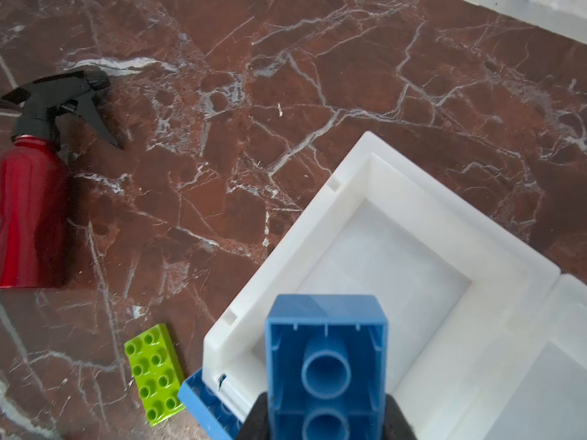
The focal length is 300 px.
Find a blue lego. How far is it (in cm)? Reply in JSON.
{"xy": [325, 331], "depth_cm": 7.8}
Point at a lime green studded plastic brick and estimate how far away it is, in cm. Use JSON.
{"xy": [150, 351], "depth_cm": 23.2}
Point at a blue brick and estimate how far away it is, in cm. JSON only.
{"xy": [220, 424], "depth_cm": 19.2}
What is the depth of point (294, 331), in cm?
8.1
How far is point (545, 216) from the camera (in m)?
0.224
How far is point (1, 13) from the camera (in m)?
0.323
